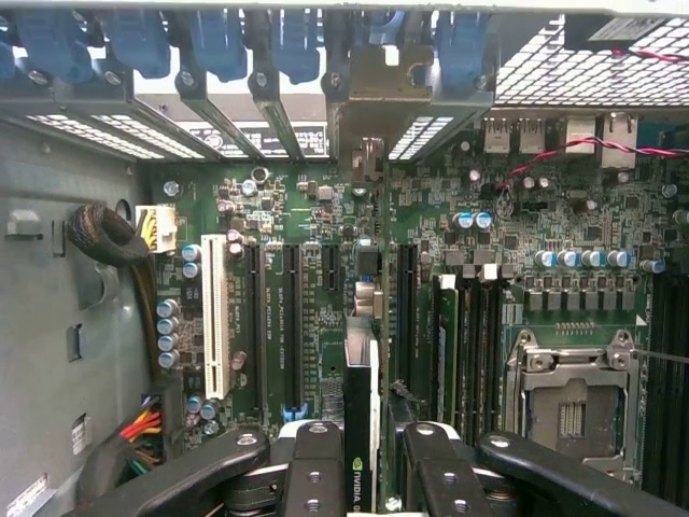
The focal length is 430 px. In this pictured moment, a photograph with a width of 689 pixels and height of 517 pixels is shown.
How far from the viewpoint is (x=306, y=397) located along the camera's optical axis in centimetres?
23.5

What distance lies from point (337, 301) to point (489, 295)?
82mm

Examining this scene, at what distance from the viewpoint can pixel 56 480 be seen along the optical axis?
160 millimetres

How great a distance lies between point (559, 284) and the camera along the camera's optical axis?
0.23 metres

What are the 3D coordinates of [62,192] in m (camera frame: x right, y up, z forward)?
(-0.109, 0.028, 0.163)

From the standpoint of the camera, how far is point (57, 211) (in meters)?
0.16

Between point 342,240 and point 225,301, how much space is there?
7.0 centimetres

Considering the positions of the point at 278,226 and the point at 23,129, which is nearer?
the point at 23,129

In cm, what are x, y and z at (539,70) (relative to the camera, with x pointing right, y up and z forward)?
(6.9, 6.7, 14.7)

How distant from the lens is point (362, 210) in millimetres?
228

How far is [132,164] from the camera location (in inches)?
8.47

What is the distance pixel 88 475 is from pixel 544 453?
172 millimetres

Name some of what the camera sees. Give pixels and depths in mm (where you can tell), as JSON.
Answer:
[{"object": "gpu", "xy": [362, 397]}, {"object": "motherboard", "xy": [324, 215], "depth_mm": 228}]

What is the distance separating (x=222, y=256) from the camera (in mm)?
219

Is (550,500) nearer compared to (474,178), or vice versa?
(550,500)

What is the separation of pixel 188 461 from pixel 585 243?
0.23 m

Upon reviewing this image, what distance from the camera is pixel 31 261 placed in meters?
0.15

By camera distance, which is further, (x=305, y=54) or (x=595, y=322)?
(x=595, y=322)
